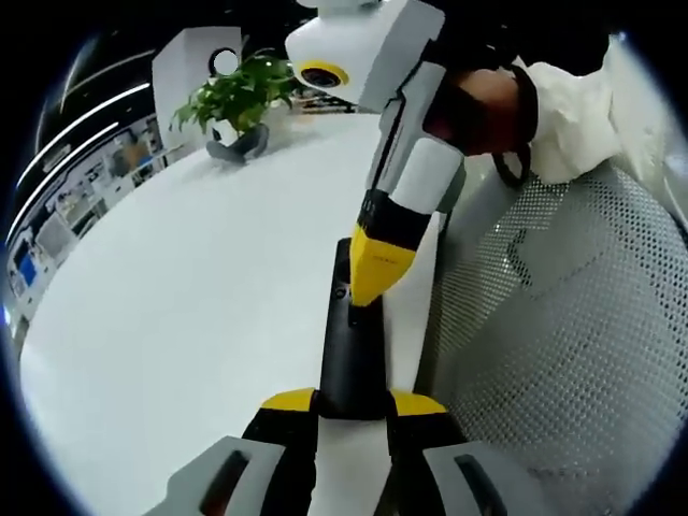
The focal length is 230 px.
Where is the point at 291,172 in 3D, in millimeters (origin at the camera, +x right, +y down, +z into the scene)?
(-118, -190, 378)

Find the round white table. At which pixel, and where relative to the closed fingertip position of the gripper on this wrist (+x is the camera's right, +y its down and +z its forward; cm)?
[194, 280], offset (-16.7, -4.6, 7.0)

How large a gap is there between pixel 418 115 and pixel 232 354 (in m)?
0.181

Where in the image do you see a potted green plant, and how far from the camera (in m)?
[237, 97], 0.388 m

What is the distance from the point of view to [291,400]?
0.088 m

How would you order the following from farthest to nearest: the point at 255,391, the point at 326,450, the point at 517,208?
the point at 517,208 > the point at 255,391 > the point at 326,450

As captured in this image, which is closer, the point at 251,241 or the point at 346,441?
the point at 346,441

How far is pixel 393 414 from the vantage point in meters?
0.082

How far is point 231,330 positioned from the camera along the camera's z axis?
0.156m

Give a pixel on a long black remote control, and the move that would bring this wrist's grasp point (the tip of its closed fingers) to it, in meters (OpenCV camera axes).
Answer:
[349, 360], offset (-0.001, -0.005, -0.008)

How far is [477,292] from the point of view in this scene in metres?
0.157

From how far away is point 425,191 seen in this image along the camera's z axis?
80mm

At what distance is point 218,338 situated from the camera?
151 mm

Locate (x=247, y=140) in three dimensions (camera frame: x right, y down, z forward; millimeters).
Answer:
(-289, -362, 479)

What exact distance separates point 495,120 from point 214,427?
0.245 metres

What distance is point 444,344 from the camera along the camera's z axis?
0.154 m

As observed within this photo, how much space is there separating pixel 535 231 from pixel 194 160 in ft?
3.223

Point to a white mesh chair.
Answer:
[559, 344]

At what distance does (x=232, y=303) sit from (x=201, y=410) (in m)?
0.095

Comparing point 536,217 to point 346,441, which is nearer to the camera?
point 346,441

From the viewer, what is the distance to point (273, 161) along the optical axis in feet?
1.434
